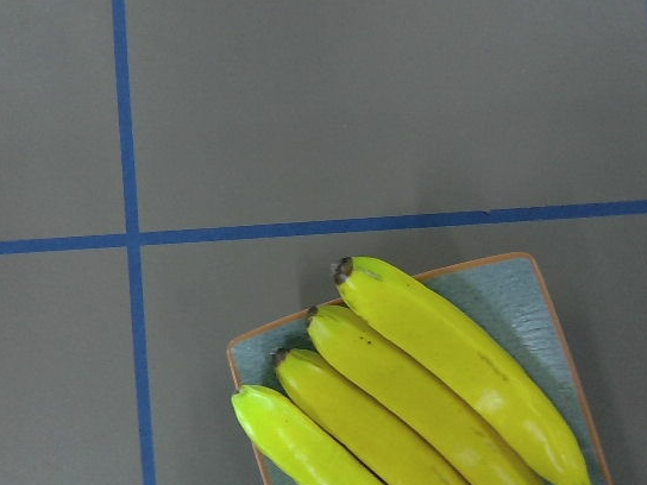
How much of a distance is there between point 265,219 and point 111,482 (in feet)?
0.779

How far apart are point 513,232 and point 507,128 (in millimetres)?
78

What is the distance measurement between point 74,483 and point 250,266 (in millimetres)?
219

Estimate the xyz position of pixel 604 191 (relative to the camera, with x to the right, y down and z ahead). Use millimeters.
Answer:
(211, -38, 414)

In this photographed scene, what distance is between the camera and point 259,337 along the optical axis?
361 mm

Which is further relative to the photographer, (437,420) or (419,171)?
(419,171)

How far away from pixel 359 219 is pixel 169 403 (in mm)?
205

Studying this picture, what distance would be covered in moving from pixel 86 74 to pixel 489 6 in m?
0.316

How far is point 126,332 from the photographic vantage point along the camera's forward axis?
0.429 m

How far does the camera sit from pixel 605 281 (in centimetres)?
41.4

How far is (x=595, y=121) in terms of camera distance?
1.361 ft

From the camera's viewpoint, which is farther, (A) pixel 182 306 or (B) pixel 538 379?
(A) pixel 182 306

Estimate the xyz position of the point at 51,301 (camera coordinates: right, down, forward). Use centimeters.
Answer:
(-21.3, 4.6, 43.1)

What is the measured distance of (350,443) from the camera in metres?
0.354

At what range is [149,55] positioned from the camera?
429mm

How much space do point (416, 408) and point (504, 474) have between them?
0.214ft

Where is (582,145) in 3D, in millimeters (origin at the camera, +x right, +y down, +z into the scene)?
(194, -73, 415)

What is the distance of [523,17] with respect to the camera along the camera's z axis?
41.7cm

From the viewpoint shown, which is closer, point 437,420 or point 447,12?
point 437,420

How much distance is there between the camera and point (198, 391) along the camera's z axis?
1.402ft

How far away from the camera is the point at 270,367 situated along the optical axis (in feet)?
1.211
